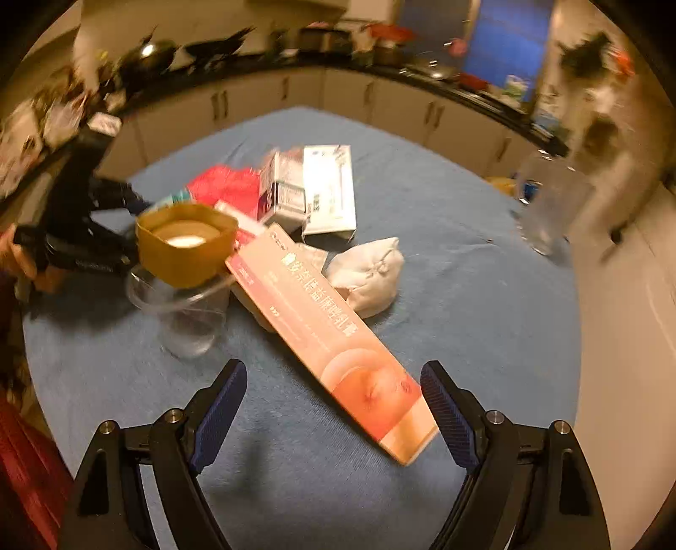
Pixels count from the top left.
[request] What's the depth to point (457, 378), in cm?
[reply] Depth: 19.8 cm.
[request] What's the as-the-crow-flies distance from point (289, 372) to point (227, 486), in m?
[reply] Around 0.100 m, point to point.
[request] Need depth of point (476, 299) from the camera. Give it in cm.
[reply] Point (476, 299) sits about 25.0 cm away.
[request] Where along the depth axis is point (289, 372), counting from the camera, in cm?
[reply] 18.6 cm.
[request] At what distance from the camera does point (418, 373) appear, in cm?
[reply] Its depth is about 19.8 cm.
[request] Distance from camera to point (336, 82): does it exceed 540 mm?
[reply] Yep
